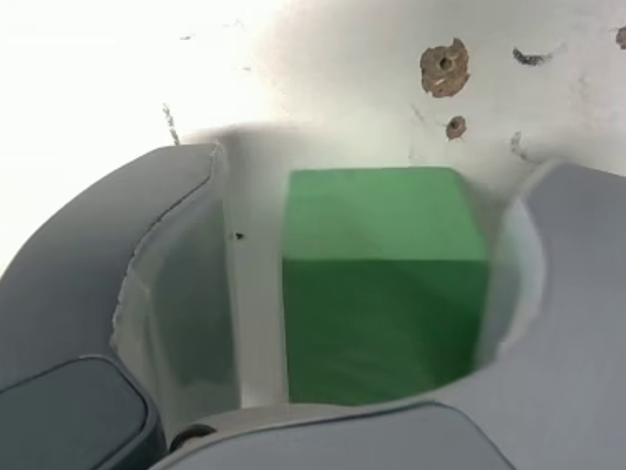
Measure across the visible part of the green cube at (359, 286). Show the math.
Actual size ≈ 3.8 cm
Edge pixels: (283, 286), (487, 286)
Size in pixels = 487 - 283 = 204 px
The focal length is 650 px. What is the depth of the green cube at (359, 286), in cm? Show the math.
Depth = focal length × actual size / size in pixels = 650 × 3.8 / 204 = 12.1 cm
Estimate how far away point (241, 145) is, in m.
0.158
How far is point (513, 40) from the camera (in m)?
0.138
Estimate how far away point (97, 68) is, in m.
0.153
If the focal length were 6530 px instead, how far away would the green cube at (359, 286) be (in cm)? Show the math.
Depth = focal length × actual size / size in pixels = 6530 × 3.8 / 204 = 121.6 cm
